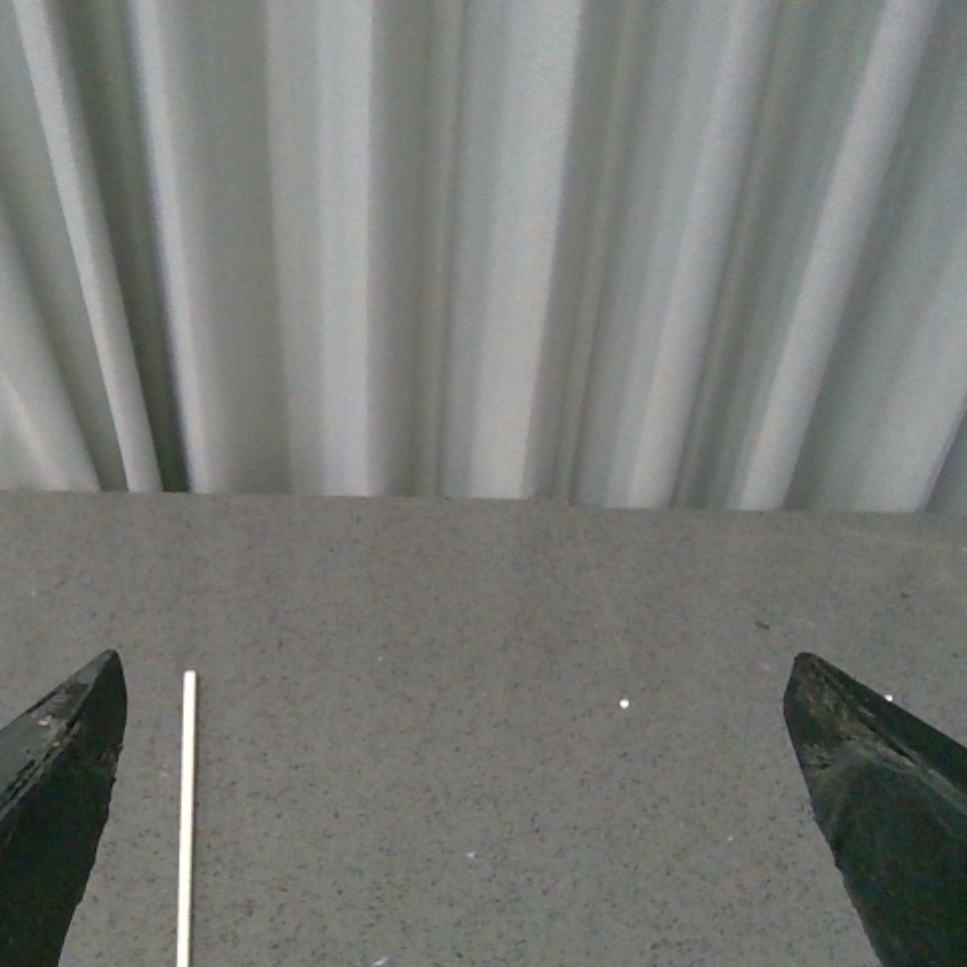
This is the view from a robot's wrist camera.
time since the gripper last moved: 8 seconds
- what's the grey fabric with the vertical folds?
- it looks like a curtain hanging behind the table.
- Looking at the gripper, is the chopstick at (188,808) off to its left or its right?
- left
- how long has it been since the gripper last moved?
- 8 seconds
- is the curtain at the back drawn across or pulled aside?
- drawn across
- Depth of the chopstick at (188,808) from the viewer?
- 41.6cm
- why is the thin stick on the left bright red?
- it isn't red, the thin stick on the left is whitish.
